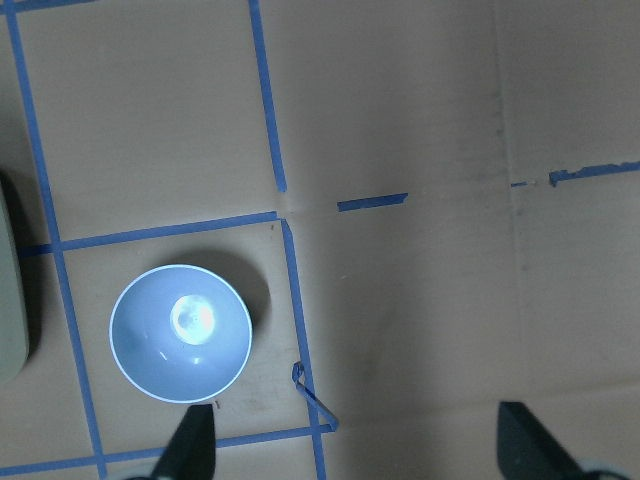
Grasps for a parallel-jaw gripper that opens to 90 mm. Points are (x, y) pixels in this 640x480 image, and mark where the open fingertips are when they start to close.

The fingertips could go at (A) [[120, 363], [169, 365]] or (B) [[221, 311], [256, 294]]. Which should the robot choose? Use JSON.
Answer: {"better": "B", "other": "slips"}

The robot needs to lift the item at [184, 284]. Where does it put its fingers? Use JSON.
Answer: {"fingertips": [[116, 373], [170, 338]]}

